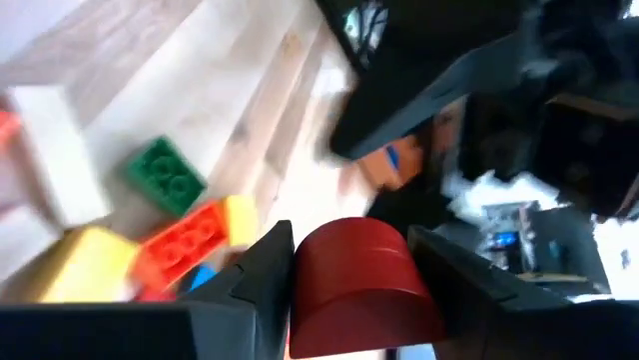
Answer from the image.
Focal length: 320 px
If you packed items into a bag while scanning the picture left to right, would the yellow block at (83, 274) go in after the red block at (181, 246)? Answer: No.
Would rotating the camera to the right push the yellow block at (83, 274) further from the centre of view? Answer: Yes.
